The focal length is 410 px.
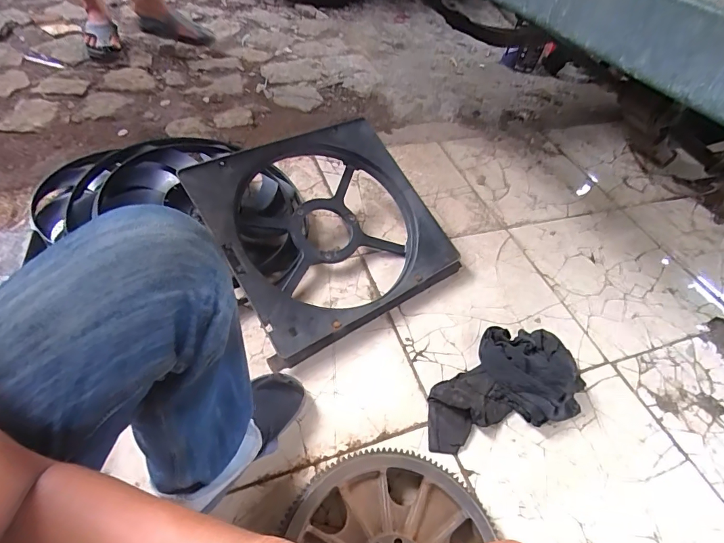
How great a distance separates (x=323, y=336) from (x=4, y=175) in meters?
0.853

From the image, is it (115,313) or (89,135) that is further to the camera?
(89,135)

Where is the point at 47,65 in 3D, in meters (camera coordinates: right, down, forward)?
(-0.942, -0.617, 1.236)

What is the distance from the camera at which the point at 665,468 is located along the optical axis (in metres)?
0.719

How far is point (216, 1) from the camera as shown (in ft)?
5.533

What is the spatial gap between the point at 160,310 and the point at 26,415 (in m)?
0.107

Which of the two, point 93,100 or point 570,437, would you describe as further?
point 93,100

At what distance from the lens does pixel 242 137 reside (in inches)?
45.88

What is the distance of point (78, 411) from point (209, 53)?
58.28 inches

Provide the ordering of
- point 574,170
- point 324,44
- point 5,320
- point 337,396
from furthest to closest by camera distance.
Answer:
1. point 324,44
2. point 574,170
3. point 337,396
4. point 5,320

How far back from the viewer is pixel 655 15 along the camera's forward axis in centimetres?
50.8

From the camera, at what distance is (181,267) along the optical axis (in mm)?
286

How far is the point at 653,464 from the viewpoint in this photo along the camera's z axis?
0.721 meters

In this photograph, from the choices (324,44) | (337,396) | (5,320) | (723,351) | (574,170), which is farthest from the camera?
(324,44)

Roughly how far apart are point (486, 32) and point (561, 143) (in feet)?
1.442

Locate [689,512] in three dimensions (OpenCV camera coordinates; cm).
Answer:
(54.0, 39.7, 68.1)

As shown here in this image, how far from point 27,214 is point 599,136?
1.632 meters

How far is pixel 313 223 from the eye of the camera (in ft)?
3.350

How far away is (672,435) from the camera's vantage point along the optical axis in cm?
75.5

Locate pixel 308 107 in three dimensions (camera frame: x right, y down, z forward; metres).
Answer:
(-0.177, -0.541, 1.359)

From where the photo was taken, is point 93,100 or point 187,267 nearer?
point 187,267

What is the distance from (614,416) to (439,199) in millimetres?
649

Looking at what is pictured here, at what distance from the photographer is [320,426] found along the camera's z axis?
2.291 ft
